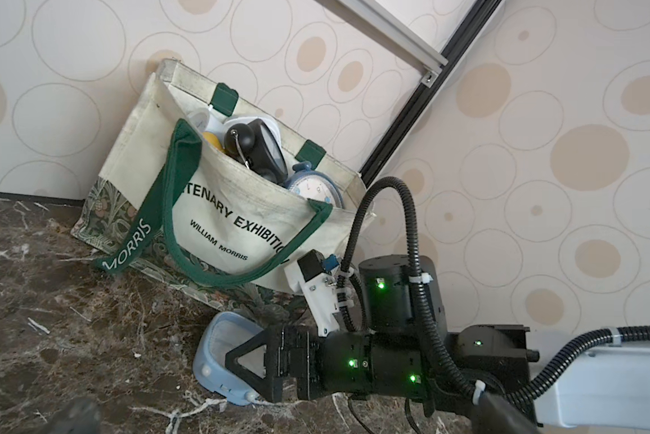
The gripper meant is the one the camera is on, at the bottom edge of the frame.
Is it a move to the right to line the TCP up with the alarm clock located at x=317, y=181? yes
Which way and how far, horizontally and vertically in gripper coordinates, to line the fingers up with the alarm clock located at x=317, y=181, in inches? right 1.8 inches and down 4.9 inches
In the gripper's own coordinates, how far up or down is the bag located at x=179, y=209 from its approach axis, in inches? down 4.7 inches
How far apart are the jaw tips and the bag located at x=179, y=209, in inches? 14.8 inches
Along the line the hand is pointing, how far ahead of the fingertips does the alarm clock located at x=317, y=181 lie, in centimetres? 42.0 centimetres
